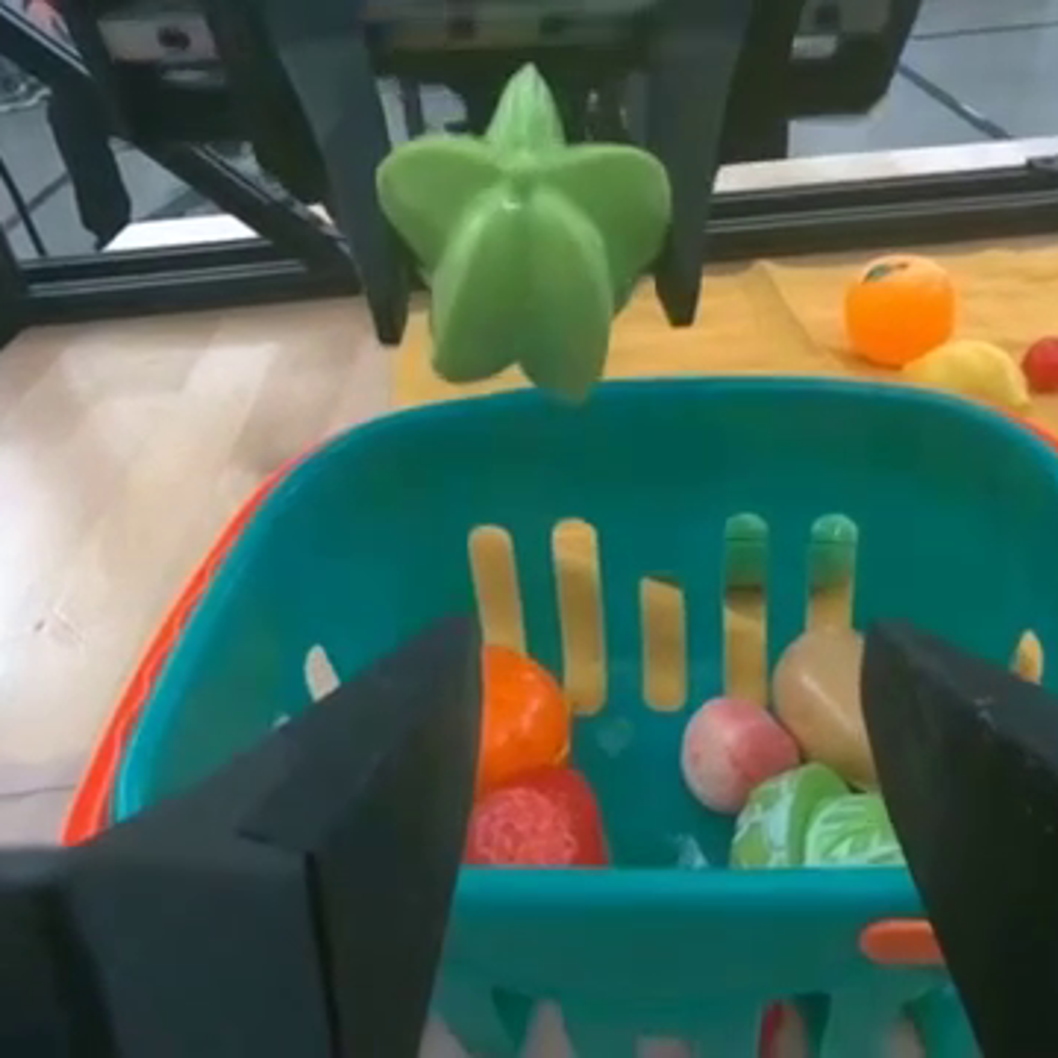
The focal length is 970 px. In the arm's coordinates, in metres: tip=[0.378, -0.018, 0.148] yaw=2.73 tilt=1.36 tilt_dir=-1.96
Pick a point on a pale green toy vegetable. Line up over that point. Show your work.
Pale green toy vegetable: pixel (530, 216)
Spot straight below the gripper: below the image
Offset right in the image ≈ -0.015 m
Offset up in the image ≈ 0.055 m
Image right, in the arm's axes = (cos(yaw), sin(yaw)) = (cos(2.73), sin(2.73)) = (-0.916, 0.400)
Image up, in the arm's axes = (-sin(yaw), cos(yaw)) = (-0.400, -0.916)
Move = offset right × image right + offset up × image up = -0.015 × (-0.916, 0.400) + 0.055 × (-0.400, -0.916) = (-0.008, -0.056) m
Target = tip + move = (0.378, -0.018) + (-0.008, -0.056) = (0.370, -0.074) m
Distance to move = √((-0.008)² + (-0.056)²) = 0.057 m
Lined up already (within 0.02 m)? 0.057 ≥ 0.02, so no
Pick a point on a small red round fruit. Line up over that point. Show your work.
Small red round fruit: pixel (1050, 362)
Spot straight below the gripper: below the image
Offset right in the image ≈ 0.194 m
Offset up in the image ≈ 0.333 m
Image right, in the arm's axes = (cos(yaw), sin(yaw)) = (cos(2.73), sin(2.73)) = (-0.916, 0.400)
Image up, in the arm's axes = (-sin(yaw), cos(yaw)) = (-0.400, -0.916)
Move = offset right × image right + offset up × image up = 0.194 × (-0.916, 0.400) + 0.333 × (-0.400, -0.916) = (-0.311, -0.227) m
Target = tip + move = (0.378, -0.018) + (-0.311, -0.227) = (0.067, -0.245) m
Distance to move = √((-0.311)² + (-0.227)²) = 0.385 m
Lined up already (within 0.02 m)? 0.385 ≥ 0.02, so no
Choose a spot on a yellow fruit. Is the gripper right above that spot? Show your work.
Yellow fruit: pixel (968, 368)
Spot straight below the gripper: below the image
Offset right in the image ≈ 0.143 m
Offset up in the image ≈ 0.299 m
Image right, in the arm's axes = (cos(yaw), sin(yaw)) = (cos(2.73), sin(2.73)) = (-0.916, 0.400)
Image up, in the arm's axes = (-sin(yaw), cos(yaw)) = (-0.400, -0.916)
Move = offset right × image right + offset up × image up = 0.143 × (-0.916, 0.400) + 0.299 × (-0.400, -0.916) = (-0.251, -0.217) m
Target = tip + move = (0.378, -0.018) + (-0.251, -0.217) = (0.127, -0.235) m
Distance to move = √((-0.251)² + (-0.217)²) = 0.332 m
Lined up (within 0.02 m)? 0.332 ≥ 0.02, so no
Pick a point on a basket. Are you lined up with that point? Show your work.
Basket: pixel (1006, 548)
Spot straight below the gripper: below the image
Offset right in the image ≈ 0.098 m
Offset up in the image ≈ 0.136 m
Image right, in the arm's axes = (cos(yaw), sin(yaw)) = (cos(2.73), sin(2.73)) = (-0.916, 0.400)
Image up, in the arm's axes = (-sin(yaw), cos(yaw)) = (-0.400, -0.916)
Move = offset right × image right + offset up × image up = 0.098 × (-0.916, 0.400) + 0.136 × (-0.400, -0.916) = (-0.144, -0.085) m
Target = tip + move = (0.378, -0.018) + (-0.144, -0.085) = (0.234, -0.103) m
Distance to move = √((-0.144)² + (-0.085)²) = 0.167 m
Lined up (within 0.02 m)? 0.167 ≥ 0.02, so no
